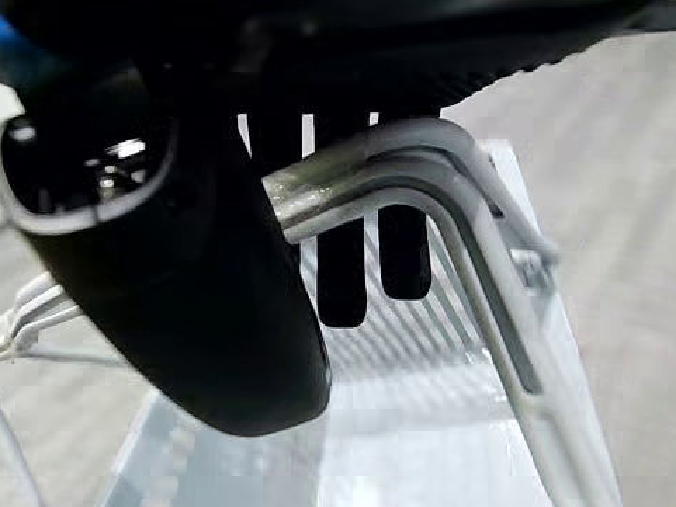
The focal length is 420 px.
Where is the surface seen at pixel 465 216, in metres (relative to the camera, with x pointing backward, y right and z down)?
(-0.077, 0.023, -0.007)

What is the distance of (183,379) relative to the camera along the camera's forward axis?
0.066 meters

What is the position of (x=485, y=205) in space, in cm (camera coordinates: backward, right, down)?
(-8.1, 2.7, -0.9)

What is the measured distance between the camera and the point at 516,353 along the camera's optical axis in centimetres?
8.7

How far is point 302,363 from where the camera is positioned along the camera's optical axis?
0.238 ft

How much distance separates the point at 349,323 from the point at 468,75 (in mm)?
88

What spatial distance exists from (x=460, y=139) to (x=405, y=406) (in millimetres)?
357

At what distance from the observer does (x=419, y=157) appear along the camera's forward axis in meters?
0.078

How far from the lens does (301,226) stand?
0.085 meters

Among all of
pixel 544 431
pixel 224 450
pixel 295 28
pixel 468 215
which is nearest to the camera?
pixel 295 28

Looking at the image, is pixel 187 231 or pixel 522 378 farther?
pixel 522 378

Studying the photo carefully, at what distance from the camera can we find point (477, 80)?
6.7cm

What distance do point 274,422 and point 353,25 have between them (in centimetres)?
6.5

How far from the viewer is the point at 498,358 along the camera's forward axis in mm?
90

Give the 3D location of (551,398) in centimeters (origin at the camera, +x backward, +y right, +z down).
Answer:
(-9.0, 4.3, 2.9)

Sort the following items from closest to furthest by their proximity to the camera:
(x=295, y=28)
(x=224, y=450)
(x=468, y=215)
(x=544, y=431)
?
(x=295, y=28) → (x=468, y=215) → (x=544, y=431) → (x=224, y=450)

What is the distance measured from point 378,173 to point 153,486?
293 mm

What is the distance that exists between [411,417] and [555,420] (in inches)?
12.33

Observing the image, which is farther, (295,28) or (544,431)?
(544,431)

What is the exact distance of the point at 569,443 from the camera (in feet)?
0.341

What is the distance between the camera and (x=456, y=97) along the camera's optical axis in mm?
79

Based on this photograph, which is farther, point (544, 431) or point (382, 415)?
point (382, 415)

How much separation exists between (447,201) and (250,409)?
0.050 meters
